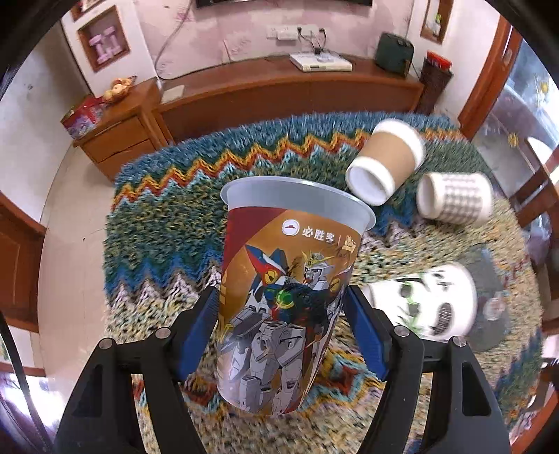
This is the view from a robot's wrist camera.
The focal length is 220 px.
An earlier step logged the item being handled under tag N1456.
Q1. please estimate depth for the spot at (208, 353)
No need to be exact. Don't use digits.
A1. one hundred sixty-six millimetres

Q2. ok so the spot at (135, 269) and the spot at (217, 91), which one is further away from the camera in this shot
A2. the spot at (217, 91)

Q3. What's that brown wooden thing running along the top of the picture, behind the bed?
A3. It is a wooden headboard with a ledge on top.

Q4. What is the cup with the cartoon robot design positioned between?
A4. The two black gripper fingers

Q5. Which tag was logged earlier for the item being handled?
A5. The item was logged under tag N1456.

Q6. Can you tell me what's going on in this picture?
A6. A black two-fingered gripper holds a colorful printed cup above a bed with a patterned cover, where several rolled items and a pale cup lie, with a wooden headboard behind.

Q7. Tell me by how much the spot at (459, 230) is farther from the camera than the robot-print cup at (287, 296). No need to be exact. Don't use digits.
A7. one hundred twenty-seven millimetres

